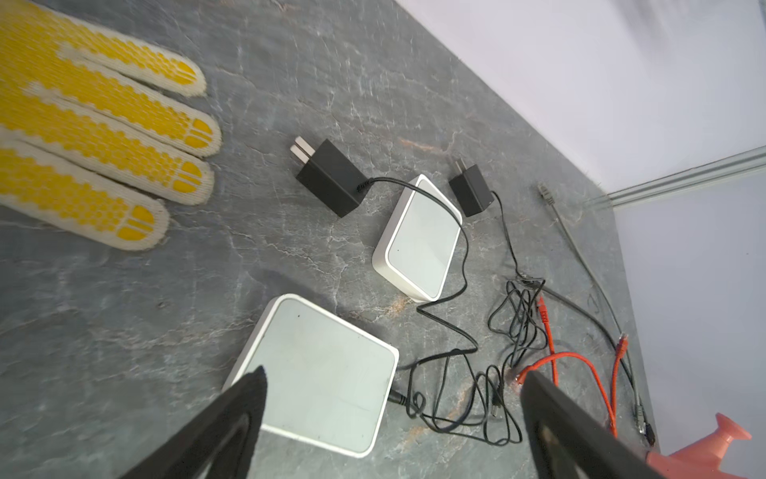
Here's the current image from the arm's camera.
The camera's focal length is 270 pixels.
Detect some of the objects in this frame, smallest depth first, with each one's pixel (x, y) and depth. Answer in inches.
- white router box: [330, 380]; 7.2 in
- black power adapter: [326, 172]; 7.8 in
- white router box: [414, 252]; 9.7 in
- black power adapter: [470, 189]; 12.4 in

